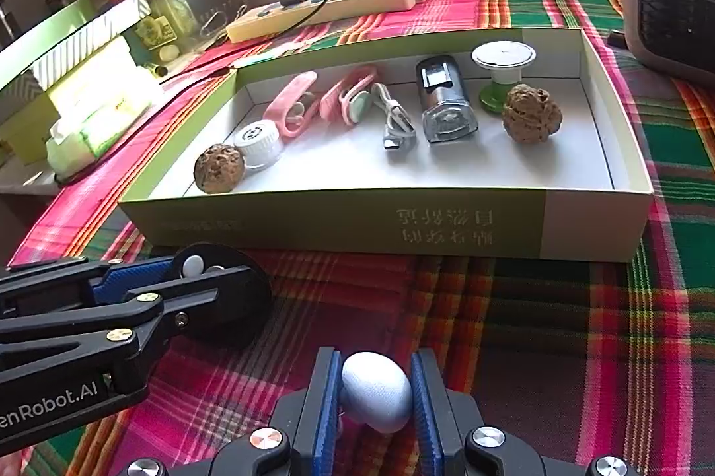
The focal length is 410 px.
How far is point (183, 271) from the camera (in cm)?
15.4
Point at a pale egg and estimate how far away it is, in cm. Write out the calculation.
Location: (378, 393)
Endpoints: (374, 429), (380, 354)
Apparent size = √((380 − 374)² + (429 − 354)²) = 75 px
True size ≈ 2.1 cm
Depth = focal length × true size / apparent size = 410 × 2.1 / 75 = 11.5 cm
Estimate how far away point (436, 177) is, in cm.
18.4
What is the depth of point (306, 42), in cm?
37.4
